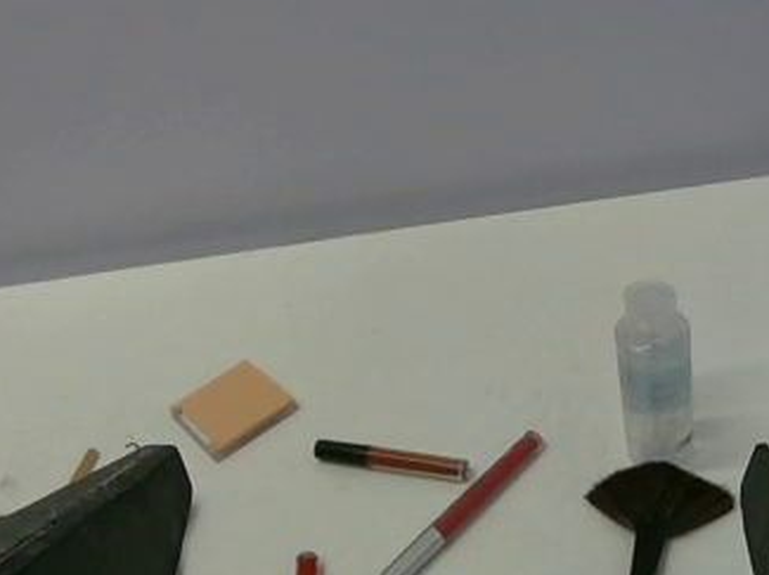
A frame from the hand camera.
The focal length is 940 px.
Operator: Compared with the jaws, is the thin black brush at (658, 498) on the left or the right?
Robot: To bring the tool in line with the thin black brush at (658, 498), nudge it right.
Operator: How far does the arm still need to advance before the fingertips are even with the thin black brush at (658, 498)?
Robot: The along-axis distance from the fingertips to the thin black brush at (658, 498) works out to 19.2 centimeters.
